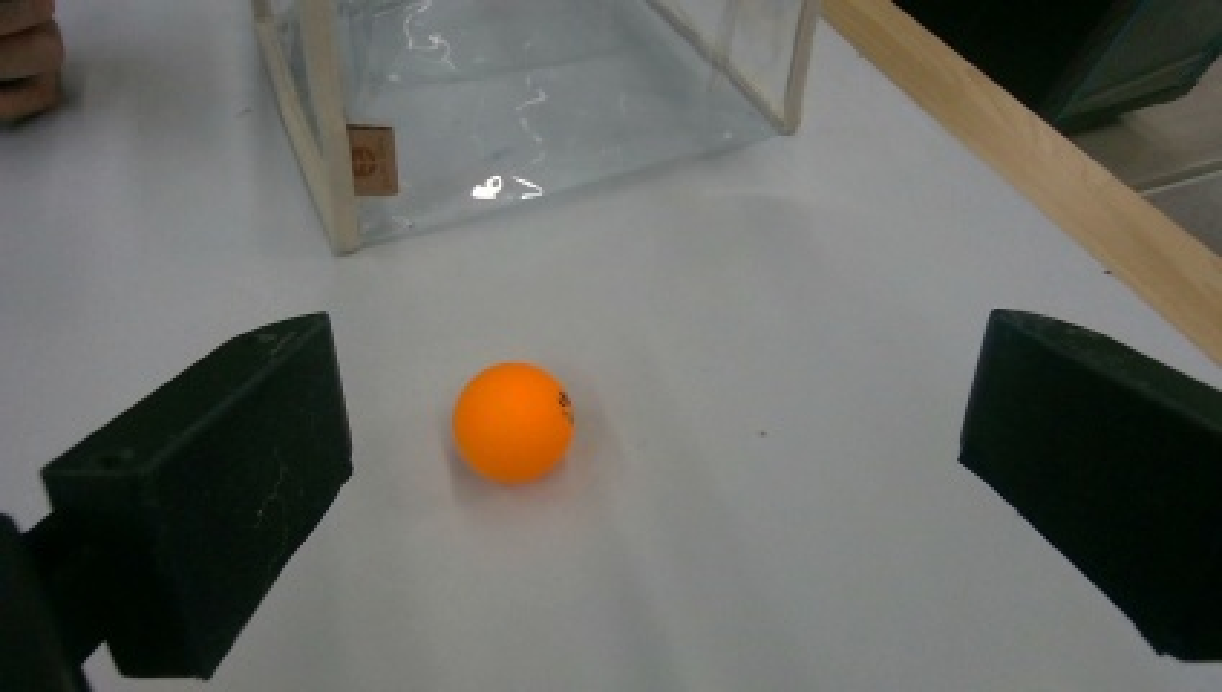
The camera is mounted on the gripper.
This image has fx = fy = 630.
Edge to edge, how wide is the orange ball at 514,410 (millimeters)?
That'd be about 38 mm.
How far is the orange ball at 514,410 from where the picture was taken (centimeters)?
The orange ball at 514,410 sits about 19.5 cm away.
